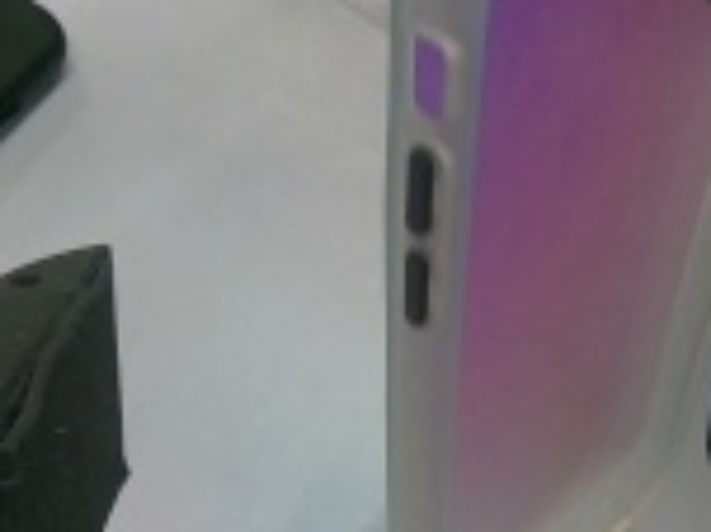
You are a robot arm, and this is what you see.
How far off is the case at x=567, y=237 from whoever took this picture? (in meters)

~0.135 meters

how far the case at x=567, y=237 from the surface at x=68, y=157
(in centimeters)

~15.3 centimeters

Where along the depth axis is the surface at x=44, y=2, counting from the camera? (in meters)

~0.278 meters

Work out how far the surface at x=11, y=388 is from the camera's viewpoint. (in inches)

~3.1 inches

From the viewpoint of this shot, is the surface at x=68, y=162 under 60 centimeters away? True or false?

true

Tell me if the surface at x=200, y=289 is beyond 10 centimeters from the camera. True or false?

true

